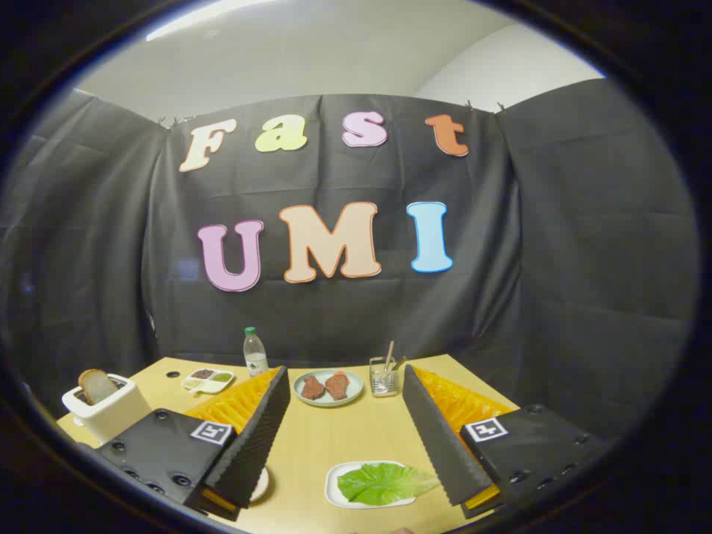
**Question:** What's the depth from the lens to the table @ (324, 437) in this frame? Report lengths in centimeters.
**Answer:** approx. 40.4 centimetres

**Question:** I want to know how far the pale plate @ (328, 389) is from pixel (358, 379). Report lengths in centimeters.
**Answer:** approx. 10.0 centimetres

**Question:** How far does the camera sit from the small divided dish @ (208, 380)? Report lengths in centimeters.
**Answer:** approx. 60.6 centimetres

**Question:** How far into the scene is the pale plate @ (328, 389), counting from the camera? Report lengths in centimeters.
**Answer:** approx. 61.7 centimetres

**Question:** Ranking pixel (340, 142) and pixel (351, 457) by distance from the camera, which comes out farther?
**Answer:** pixel (340, 142)

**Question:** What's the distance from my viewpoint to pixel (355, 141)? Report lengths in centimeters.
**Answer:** approx. 91.2 centimetres

